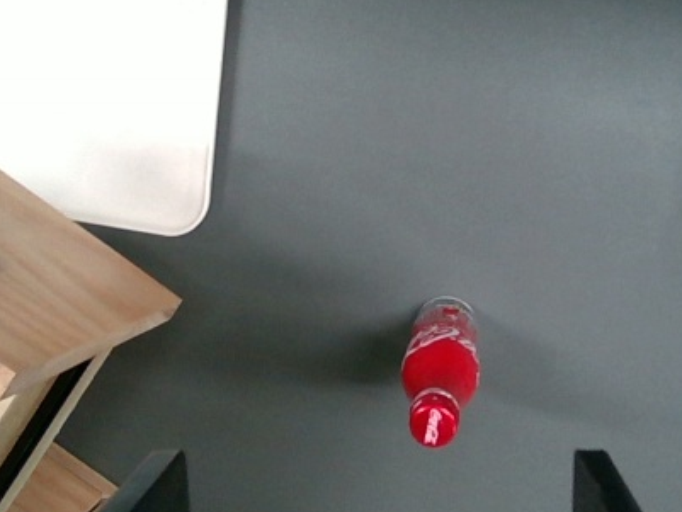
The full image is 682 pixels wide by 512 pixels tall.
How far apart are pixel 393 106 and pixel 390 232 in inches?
3.99

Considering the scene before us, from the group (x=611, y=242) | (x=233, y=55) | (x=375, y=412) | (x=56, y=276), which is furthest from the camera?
(x=375, y=412)

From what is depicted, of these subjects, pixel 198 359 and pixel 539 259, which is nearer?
pixel 539 259

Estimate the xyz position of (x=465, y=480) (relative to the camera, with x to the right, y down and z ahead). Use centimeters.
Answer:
(10.8, 19.5, 56.4)

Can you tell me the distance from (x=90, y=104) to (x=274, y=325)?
0.784ft

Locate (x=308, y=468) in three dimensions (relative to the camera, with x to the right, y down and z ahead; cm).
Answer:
(-2.7, 18.8, 59.1)

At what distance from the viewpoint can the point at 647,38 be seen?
46.8 cm

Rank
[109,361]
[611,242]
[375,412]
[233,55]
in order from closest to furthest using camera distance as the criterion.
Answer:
[611,242] < [233,55] < [375,412] < [109,361]

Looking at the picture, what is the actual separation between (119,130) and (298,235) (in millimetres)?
172

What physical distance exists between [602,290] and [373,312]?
18.9cm

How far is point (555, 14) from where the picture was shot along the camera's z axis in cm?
47.9

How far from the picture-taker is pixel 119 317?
1.152 feet

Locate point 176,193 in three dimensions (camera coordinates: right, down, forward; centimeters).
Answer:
(-13.6, -5.3, 56.4)

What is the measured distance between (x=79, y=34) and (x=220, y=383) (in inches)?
12.38

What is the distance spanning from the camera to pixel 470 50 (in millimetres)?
496

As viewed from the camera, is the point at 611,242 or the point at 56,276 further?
the point at 611,242

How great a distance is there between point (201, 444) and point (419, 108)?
35.4cm

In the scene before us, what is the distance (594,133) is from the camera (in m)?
0.49

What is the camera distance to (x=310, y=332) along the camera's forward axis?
1.858 ft

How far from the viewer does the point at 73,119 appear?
1.869 feet

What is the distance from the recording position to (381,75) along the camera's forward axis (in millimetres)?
514

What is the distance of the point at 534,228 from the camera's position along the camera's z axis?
51.2 cm

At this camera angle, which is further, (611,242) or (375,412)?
(375,412)
